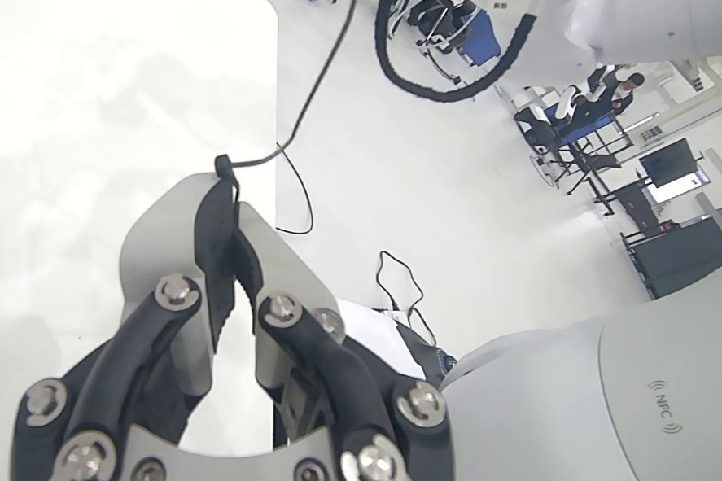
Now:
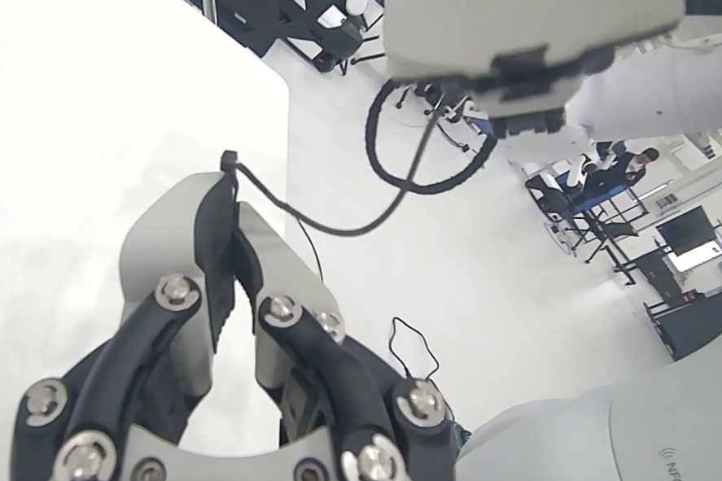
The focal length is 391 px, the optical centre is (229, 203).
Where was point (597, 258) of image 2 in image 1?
[579, 189]
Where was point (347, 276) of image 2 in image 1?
[336, 212]
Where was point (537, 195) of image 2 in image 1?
[525, 128]
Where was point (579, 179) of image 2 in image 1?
[568, 111]
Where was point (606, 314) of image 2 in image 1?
[584, 244]
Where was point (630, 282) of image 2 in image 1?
[609, 212]
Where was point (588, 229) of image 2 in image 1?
[572, 162]
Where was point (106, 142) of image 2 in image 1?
[76, 78]
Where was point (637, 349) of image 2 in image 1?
[612, 276]
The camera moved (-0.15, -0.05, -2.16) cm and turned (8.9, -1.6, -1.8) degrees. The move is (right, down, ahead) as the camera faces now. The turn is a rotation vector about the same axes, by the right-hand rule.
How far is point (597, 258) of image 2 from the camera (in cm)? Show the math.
Match in image 1: (579, 189)
Lens distortion: too large to triangulate
Estimated depth ≈ 433.6 cm
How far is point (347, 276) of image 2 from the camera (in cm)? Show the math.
Match in image 1: (336, 212)
Lens distortion: small
With the camera's turn undone = (336, 212) rotated by (-8.9, 1.6, 1.8) degrees = (348, 277)
Parallax in x = 348 − 347 = 1 px, too small to triangulate
Estimated depth ≈ 182.5 cm
